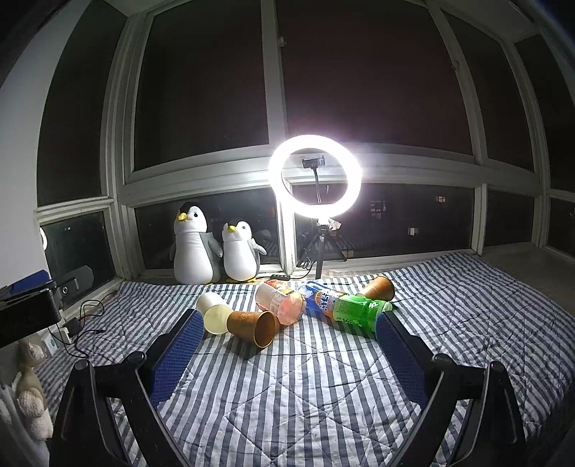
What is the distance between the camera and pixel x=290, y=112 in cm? 70 cm
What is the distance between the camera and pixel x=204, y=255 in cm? 73 cm
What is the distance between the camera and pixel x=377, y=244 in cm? 85 cm
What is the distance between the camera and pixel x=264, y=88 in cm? 66 cm
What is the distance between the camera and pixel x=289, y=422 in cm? 24 cm
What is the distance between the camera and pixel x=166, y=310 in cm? 56 cm
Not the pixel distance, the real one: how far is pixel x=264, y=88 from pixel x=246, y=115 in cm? 13 cm
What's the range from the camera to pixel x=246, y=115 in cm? 69 cm
